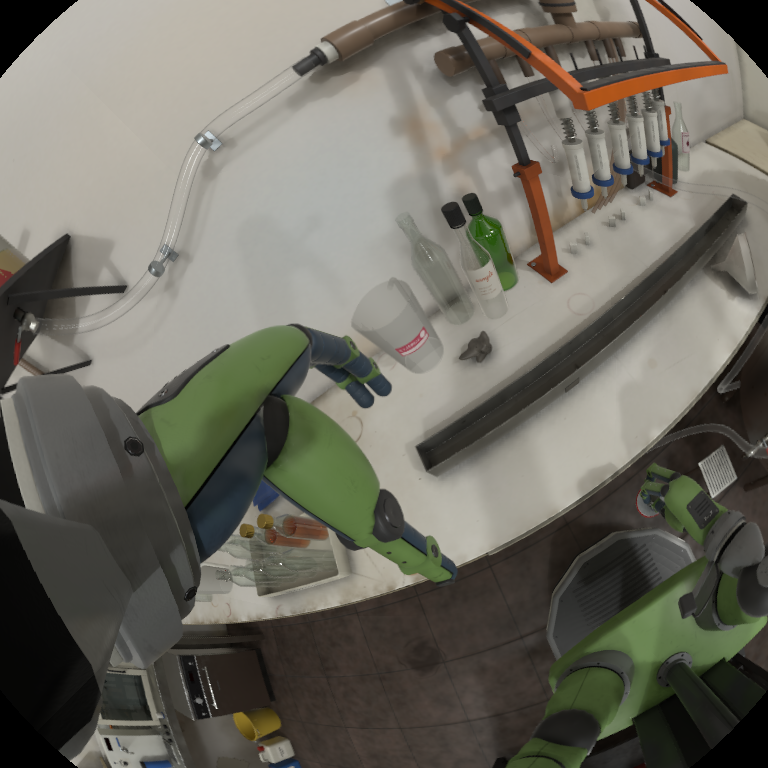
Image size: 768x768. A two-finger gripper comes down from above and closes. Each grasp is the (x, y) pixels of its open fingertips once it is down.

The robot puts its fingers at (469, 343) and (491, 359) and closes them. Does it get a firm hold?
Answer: Yes

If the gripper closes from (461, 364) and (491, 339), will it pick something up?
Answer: Yes

